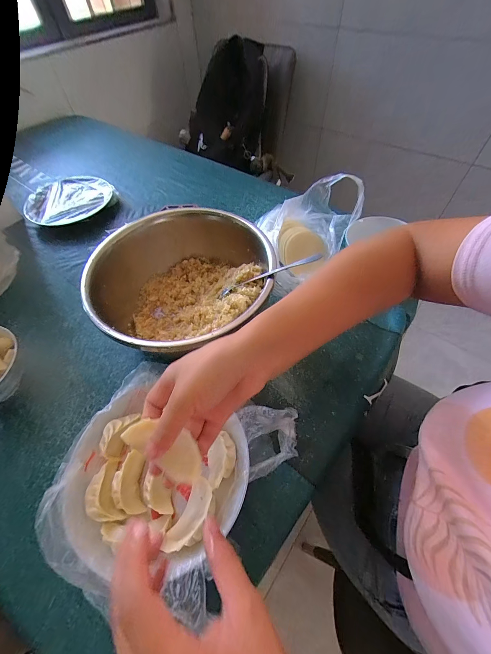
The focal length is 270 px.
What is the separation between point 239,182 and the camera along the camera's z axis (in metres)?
0.66

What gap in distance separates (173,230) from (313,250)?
9.60 inches

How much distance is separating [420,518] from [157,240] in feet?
1.60

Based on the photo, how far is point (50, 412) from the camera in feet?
1.22

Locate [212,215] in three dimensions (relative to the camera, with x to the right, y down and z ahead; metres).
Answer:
(-0.053, -0.178, 0.435)

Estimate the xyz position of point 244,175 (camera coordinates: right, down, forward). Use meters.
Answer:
(-0.003, -0.379, 0.681)

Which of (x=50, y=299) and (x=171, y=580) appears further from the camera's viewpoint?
(x=50, y=299)

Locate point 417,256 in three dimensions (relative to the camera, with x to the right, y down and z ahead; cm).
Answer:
(16.1, -6.6, 25.5)

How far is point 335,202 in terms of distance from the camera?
841 millimetres

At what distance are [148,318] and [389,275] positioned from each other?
34.3 centimetres

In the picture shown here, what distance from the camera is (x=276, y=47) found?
0.96 metres

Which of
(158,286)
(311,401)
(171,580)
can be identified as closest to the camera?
(171,580)

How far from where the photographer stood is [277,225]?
42.5cm

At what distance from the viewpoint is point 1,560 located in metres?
0.28

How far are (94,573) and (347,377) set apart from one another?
351mm

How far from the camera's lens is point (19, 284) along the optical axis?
512mm

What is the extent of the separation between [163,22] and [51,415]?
1524 mm

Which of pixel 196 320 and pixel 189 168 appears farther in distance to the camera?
pixel 189 168

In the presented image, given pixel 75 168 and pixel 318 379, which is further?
pixel 75 168

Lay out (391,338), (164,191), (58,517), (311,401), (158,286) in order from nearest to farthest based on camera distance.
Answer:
1. (58,517)
2. (311,401)
3. (391,338)
4. (158,286)
5. (164,191)

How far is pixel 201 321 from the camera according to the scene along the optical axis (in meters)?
0.38

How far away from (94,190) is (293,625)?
125.9 cm

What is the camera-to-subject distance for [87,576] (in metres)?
0.24
